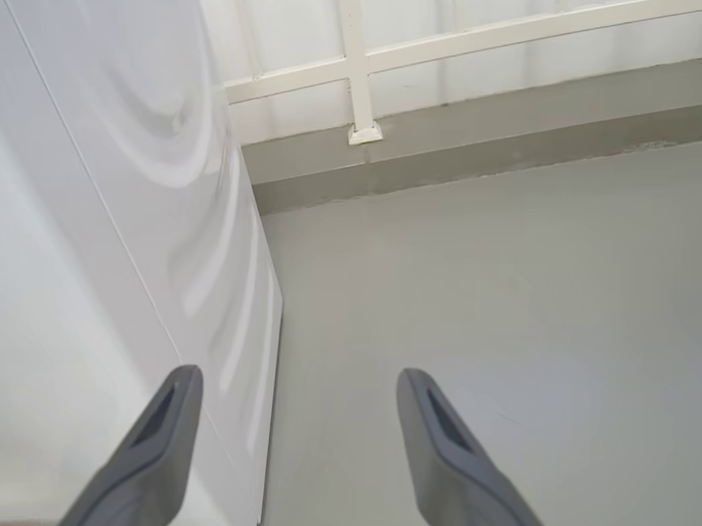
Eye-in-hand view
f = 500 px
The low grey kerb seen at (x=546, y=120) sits 88 centimeters from the camera.
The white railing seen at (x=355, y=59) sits 86 centimeters from the camera.
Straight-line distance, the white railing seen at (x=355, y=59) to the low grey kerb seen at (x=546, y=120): 33 centimeters.
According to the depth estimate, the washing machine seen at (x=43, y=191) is 20 centimeters from the camera.
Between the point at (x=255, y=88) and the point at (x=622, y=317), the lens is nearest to the point at (x=622, y=317).
